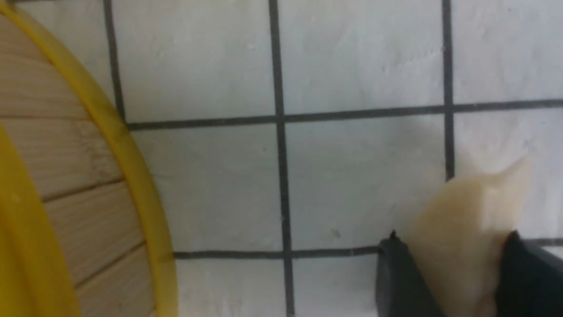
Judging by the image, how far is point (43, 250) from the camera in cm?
8.3

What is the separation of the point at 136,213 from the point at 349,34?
85mm

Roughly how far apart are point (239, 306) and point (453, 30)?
11.2 cm

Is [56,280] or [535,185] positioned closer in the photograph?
[56,280]

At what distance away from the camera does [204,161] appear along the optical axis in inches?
5.61

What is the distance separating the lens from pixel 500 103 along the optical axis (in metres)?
0.13

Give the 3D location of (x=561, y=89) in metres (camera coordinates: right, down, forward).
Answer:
(0.085, -0.021, 0.132)

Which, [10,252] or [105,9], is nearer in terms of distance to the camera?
[10,252]

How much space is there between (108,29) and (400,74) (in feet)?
0.31

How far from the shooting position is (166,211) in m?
0.14

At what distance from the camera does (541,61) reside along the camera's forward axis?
0.13 metres

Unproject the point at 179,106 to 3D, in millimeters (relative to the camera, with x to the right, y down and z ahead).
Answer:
(-34, -17, 142)

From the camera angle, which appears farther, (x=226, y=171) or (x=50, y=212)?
(x=226, y=171)

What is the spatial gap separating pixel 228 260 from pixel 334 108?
0.06 meters

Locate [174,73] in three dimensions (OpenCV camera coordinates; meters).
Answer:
(-0.035, -0.028, 0.142)

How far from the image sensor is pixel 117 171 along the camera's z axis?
12.3cm

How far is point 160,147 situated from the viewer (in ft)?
0.47

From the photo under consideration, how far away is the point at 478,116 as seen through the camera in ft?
0.44

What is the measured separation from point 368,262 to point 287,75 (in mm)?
66

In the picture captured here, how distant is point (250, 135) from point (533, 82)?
89 mm

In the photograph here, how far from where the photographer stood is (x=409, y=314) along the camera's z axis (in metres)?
0.08
